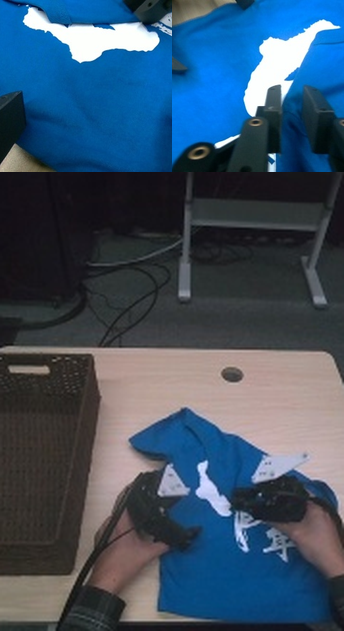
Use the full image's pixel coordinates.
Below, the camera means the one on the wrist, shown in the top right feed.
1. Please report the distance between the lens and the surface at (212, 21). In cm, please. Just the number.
16.4
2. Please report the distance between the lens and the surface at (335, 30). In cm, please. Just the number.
13.4
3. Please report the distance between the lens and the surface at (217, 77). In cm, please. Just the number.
13.0
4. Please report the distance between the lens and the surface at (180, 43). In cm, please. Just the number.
15.2
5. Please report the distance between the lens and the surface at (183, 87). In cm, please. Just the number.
12.9
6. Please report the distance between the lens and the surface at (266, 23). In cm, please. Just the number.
15.4
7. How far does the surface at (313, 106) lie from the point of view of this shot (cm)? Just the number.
7.0
